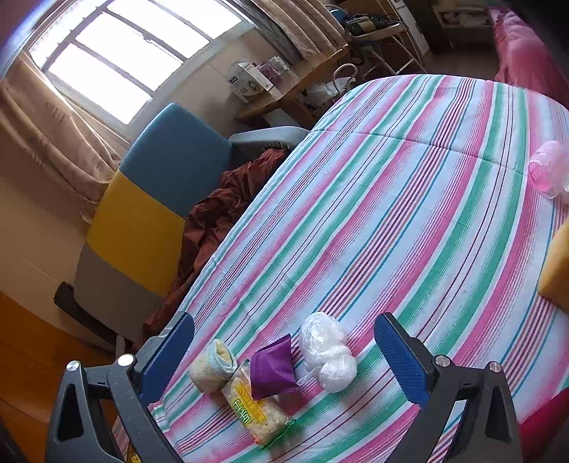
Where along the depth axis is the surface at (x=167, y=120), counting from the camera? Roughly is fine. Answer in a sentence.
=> The depth is 28 inches.
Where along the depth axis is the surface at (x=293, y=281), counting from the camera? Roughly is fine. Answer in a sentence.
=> The depth is 11 inches.
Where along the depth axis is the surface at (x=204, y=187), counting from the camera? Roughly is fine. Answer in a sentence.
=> The depth is 33 inches.
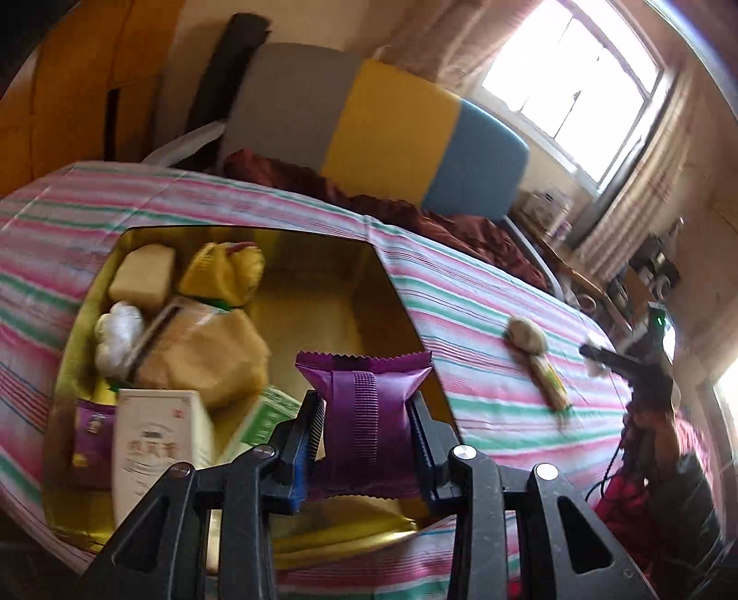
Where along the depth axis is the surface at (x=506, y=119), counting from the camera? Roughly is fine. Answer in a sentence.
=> The depth is 39 inches.
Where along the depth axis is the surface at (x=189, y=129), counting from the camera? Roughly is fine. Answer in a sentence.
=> The depth is 29 inches.
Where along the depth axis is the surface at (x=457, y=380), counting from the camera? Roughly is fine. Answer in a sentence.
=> The depth is 12 inches.
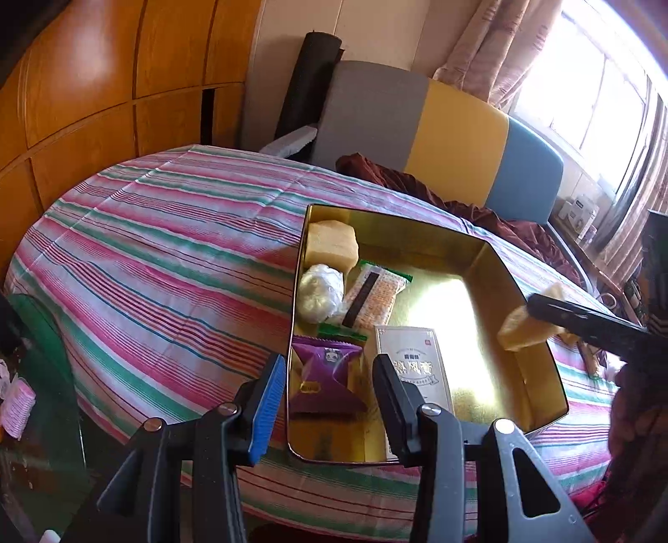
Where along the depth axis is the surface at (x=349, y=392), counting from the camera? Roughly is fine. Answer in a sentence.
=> The depth is 7 inches.
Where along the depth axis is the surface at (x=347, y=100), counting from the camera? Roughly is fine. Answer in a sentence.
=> The depth is 32 inches.
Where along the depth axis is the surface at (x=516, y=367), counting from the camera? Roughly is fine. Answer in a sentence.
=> The depth is 10 inches.
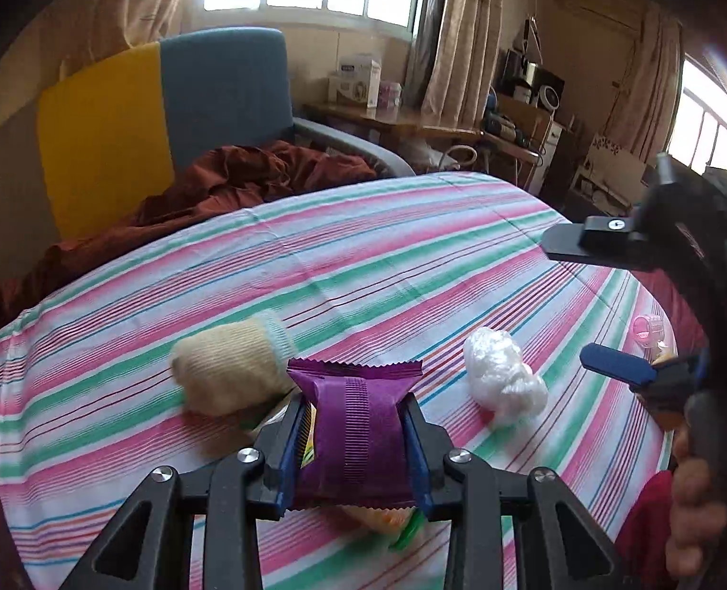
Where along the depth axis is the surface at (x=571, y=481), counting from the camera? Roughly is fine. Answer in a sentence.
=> The depth is 5 inches.
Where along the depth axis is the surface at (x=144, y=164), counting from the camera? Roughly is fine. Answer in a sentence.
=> The depth is 22 inches.
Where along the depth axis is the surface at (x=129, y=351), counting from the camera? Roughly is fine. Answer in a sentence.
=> The depth is 7 inches.
